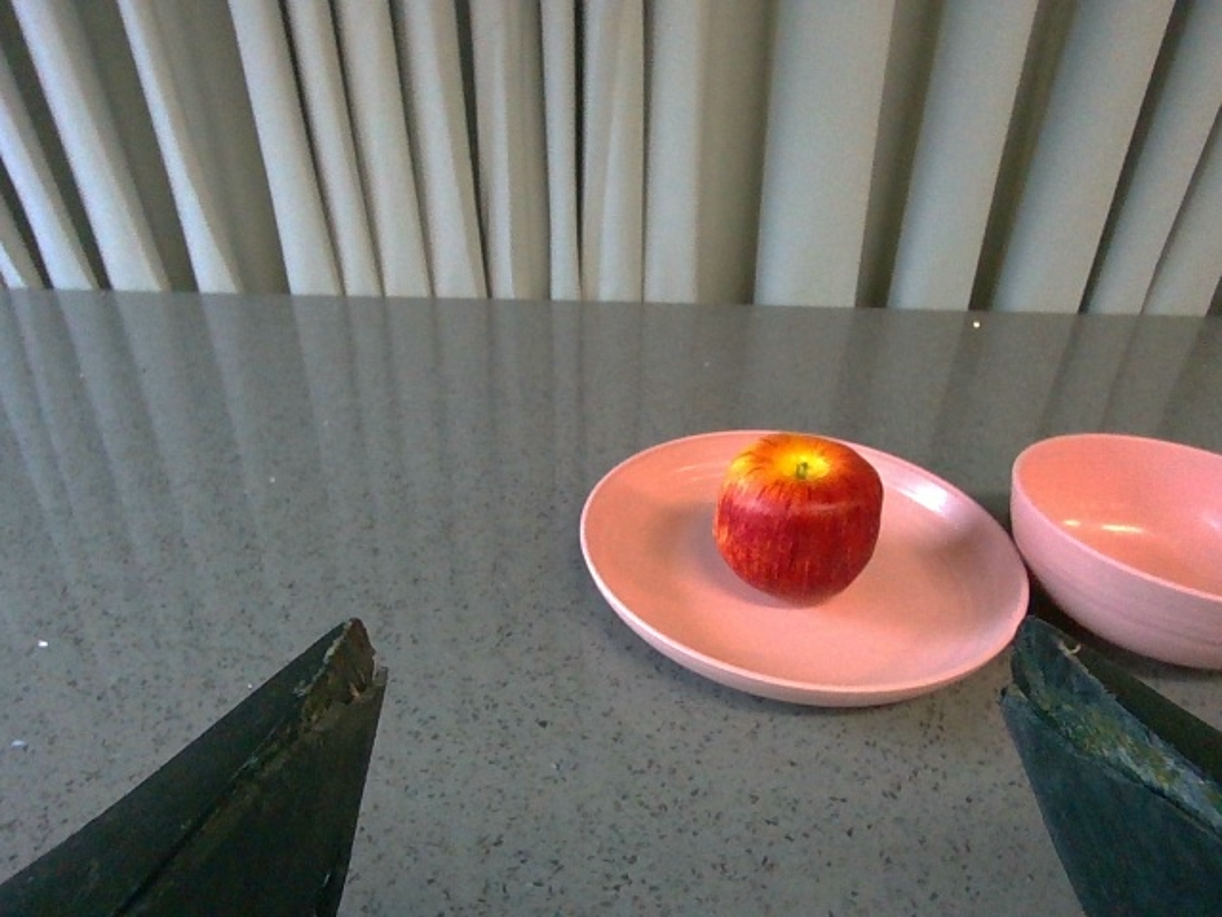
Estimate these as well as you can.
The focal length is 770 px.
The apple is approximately 6.7cm in width.
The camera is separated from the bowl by 37.3cm.
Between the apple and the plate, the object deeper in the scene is the plate.
